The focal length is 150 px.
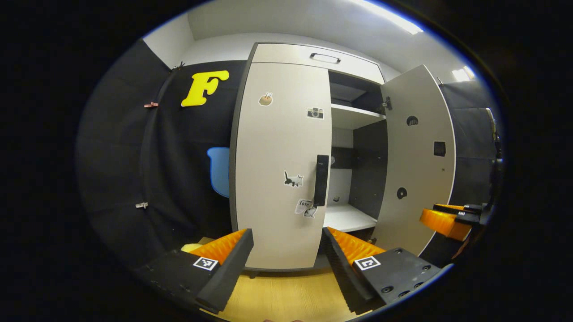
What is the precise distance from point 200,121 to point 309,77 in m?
0.654

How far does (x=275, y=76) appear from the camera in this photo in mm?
363

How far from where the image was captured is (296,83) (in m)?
0.369

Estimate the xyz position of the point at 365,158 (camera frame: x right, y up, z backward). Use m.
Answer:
(0.359, 0.020, -0.582)

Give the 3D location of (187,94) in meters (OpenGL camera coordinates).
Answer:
(-0.634, 0.499, -0.659)

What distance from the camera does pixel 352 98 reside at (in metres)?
0.611

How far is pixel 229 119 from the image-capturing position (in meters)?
0.720

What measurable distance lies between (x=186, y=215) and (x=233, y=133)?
0.774m

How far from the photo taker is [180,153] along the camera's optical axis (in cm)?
67.4

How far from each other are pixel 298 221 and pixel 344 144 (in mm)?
521

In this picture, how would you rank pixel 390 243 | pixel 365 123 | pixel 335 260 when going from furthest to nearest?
1. pixel 365 123
2. pixel 390 243
3. pixel 335 260

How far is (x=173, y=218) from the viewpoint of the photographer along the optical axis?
2.204 feet

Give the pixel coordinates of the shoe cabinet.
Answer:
(287,52)

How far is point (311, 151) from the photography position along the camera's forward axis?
1.231 ft

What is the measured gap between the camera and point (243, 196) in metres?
0.364

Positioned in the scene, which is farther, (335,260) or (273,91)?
(273,91)

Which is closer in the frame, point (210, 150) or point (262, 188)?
point (262, 188)

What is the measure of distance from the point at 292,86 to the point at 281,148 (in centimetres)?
21.9
